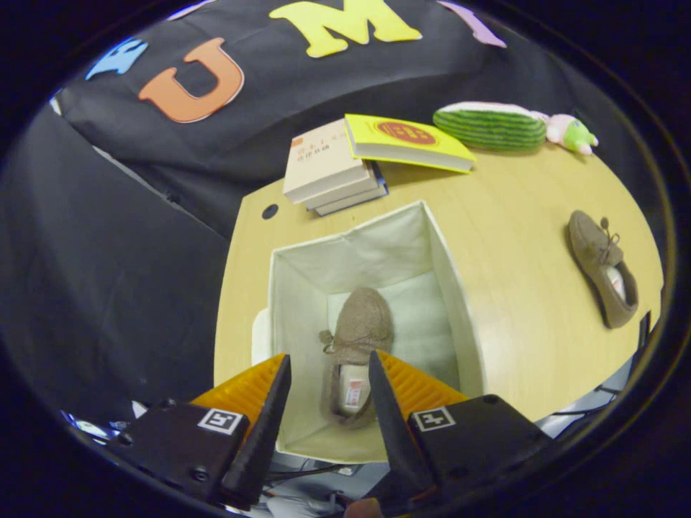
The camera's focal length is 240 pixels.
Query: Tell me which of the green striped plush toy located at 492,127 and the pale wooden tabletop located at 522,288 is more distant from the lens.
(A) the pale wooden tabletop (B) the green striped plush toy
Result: (B)
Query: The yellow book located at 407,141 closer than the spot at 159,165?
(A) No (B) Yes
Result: (B)
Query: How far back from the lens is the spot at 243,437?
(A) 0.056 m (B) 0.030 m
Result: (A)
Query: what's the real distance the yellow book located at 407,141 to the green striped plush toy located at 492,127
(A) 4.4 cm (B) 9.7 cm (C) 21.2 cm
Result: (C)
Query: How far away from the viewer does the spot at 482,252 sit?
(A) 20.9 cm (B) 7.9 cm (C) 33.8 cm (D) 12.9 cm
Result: (C)
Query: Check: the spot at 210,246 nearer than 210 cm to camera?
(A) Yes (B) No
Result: (A)
